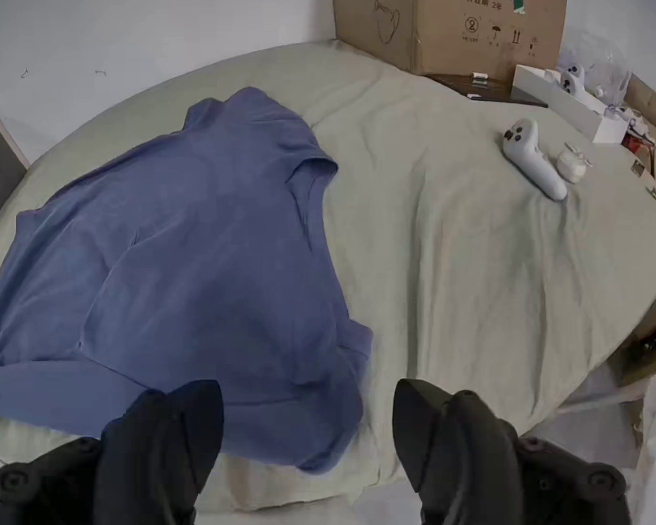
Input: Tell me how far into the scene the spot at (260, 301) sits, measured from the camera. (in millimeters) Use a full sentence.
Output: In this image, the depth of the spot at (260, 301) is roughly 188 millimeters.
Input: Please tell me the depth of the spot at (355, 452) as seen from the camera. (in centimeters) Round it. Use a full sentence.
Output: From where the picture was taken, the spot at (355, 452) is about 13 centimeters away.
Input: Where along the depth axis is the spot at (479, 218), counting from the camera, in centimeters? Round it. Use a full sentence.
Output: The distance between the lens and the spot at (479, 218) is 23 centimeters.
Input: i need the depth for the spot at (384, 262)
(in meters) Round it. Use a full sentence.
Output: The estimated depth of the spot at (384, 262) from the camera is 0.21 meters.
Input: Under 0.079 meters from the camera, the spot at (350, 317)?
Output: no
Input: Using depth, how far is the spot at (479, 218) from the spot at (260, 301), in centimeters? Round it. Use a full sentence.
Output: The vector from the spot at (479, 218) to the spot at (260, 301) has a length of 21 centimeters.
